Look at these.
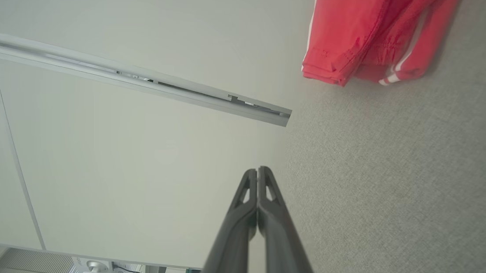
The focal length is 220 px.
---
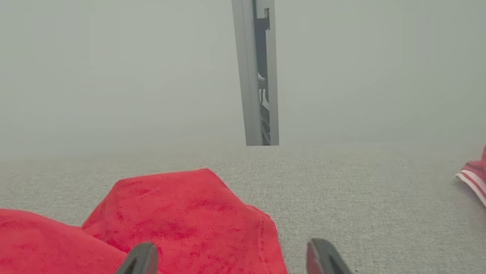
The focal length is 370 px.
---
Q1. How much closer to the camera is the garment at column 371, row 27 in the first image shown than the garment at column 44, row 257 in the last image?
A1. 54 mm

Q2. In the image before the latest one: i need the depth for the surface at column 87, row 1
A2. 468 mm

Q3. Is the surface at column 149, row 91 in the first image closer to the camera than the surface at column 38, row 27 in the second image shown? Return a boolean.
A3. true

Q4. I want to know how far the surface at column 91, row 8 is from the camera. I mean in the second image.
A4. 715 mm

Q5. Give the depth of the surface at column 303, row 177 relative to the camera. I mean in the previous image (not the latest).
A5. 332 mm

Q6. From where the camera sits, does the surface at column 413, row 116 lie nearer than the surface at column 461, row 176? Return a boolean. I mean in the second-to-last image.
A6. false

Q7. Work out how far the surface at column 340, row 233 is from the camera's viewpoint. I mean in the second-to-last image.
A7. 225 mm

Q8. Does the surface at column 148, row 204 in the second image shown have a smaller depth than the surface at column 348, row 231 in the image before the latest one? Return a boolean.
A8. false

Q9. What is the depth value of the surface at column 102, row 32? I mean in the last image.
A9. 731 mm

